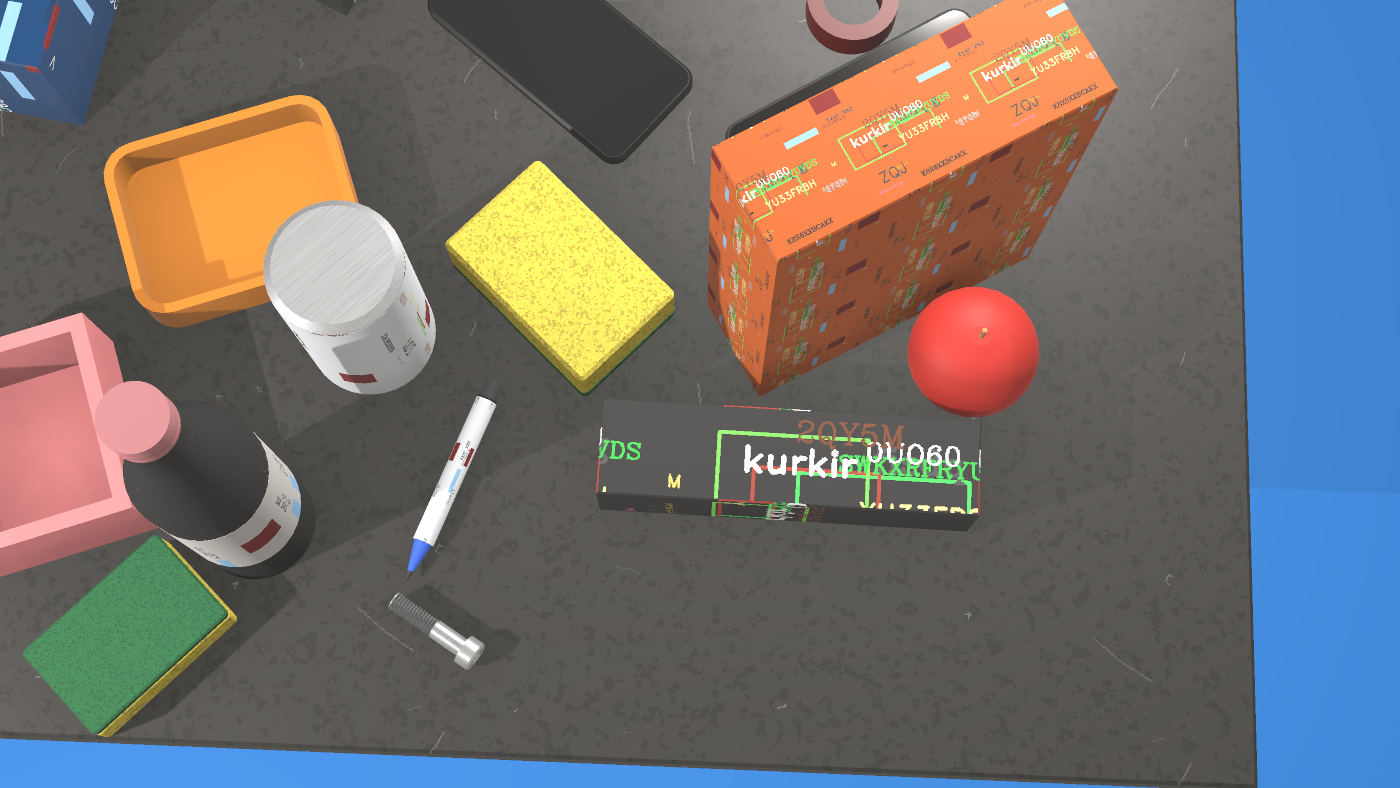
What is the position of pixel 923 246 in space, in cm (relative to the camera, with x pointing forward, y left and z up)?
(89.8, -10.3, 6.8)

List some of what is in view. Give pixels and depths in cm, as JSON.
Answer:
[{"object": "sponge", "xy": [561, 277], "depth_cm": 99.9}, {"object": "marker", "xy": [454, 471], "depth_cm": 99.8}]

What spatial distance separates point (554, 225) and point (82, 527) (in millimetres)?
278

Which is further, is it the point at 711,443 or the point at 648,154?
the point at 648,154

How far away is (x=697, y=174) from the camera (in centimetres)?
104.9

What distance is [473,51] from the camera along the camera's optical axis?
106.2 centimetres

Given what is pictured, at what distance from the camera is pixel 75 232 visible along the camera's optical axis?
104.0 centimetres

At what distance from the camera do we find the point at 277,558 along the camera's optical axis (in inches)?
38.11

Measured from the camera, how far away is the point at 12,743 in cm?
170.2

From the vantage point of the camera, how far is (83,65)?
3.409 ft

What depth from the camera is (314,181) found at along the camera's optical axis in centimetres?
104.4

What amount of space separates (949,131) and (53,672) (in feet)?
1.668

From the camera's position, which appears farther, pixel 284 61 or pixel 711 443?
pixel 284 61

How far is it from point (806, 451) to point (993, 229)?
14.2 centimetres

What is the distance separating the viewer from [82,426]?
3.318ft

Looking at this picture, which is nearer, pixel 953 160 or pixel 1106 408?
pixel 953 160

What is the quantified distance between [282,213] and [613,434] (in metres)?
0.225

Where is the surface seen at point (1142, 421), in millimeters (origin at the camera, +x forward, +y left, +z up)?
(1017, -230, -14)
